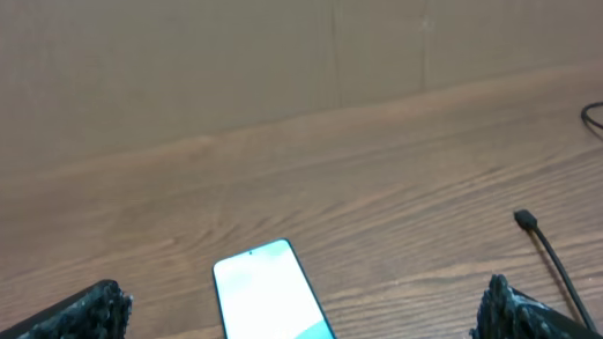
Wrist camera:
Give me the direct distance from point (6, 227) to point (262, 235). [centimetres] A rough figure will do. 35 centimeters
Is the gap between the camera and point (6, 227) smaller than 64 centimeters? Answer yes or no. yes
Tell me if point (385, 235) is beyond 19 centimeters from the camera. Answer yes or no. yes
Of point (176, 152) and point (288, 196), which is a longer way from the camera? point (176, 152)
what depth is point (325, 252) at
[centimetres] A rough figure will do. 35 centimeters
From this vantage point, how far off is point (262, 235) (centimetres)? A rough figure will do. 39 centimeters
